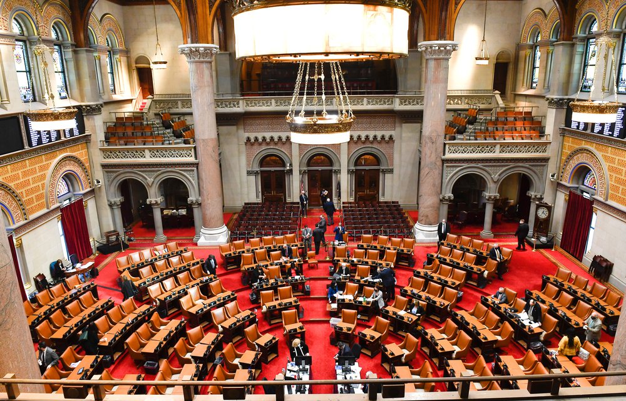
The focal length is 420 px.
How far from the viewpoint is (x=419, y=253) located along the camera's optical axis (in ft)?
53.7

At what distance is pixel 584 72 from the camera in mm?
15969

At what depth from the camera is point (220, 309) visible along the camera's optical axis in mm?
11586

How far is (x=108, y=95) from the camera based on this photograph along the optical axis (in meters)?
18.7

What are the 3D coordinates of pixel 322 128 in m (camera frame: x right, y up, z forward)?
(0.15, 1.21, 6.97)

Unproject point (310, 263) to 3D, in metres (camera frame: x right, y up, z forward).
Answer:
(-0.08, -2.31, 15.34)

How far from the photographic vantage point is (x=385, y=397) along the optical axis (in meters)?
4.15

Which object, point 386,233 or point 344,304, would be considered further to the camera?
point 386,233

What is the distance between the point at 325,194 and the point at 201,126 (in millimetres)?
7112

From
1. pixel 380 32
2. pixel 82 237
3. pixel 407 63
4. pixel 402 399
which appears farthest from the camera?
pixel 407 63

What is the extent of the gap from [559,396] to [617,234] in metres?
12.0

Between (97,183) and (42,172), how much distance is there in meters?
3.16

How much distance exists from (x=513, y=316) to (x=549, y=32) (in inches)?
537

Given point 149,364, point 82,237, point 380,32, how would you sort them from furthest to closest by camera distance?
point 82,237 → point 149,364 → point 380,32

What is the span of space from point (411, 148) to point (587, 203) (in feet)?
27.2

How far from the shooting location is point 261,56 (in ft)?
6.26

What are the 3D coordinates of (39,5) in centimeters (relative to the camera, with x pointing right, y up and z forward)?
(-922, 656, 1407)

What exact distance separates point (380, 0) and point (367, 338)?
9.97 metres

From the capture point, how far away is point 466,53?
2122 cm

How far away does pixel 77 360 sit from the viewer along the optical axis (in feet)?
32.9

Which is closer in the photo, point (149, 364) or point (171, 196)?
point (149, 364)

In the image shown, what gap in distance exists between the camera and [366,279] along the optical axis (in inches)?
517

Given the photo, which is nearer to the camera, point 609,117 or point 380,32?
point 380,32
